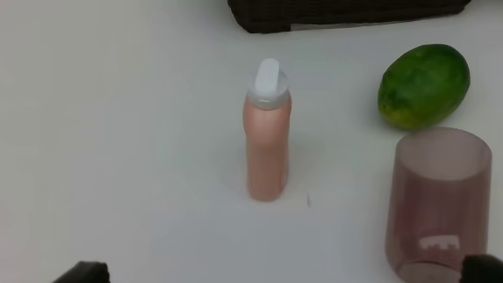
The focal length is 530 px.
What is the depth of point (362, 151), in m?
0.438
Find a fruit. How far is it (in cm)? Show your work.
Pixel: (423, 86)
Opposite edges: (387, 122), (458, 52)
Size in the image = √((458 − 387)² + (122 − 52)²) = 100 px
Real size ≈ 7.7 cm
Depth = focal length × real size / size in the image = 530 × 7.7 / 100 = 40.8 cm
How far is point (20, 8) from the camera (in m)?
0.570
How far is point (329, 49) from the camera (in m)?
0.514
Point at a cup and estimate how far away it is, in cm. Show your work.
Pixel: (437, 208)
Opposite edges: (390, 204), (488, 215)
Size in the image = √((488 − 390)² + (215 − 204)²) = 99 px
Real size ≈ 6.2 cm
Depth = focal length × real size / size in the image = 530 × 6.2 / 99 = 33.2 cm
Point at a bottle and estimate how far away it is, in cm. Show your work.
Pixel: (267, 143)
Opposite edges: (244, 128), (289, 131)
Size in the image = √((289 − 244)² + (131 − 128)²) = 45 px
Real size ≈ 3.0 cm
Depth = focal length × real size / size in the image = 530 × 3.0 / 45 = 35.3 cm
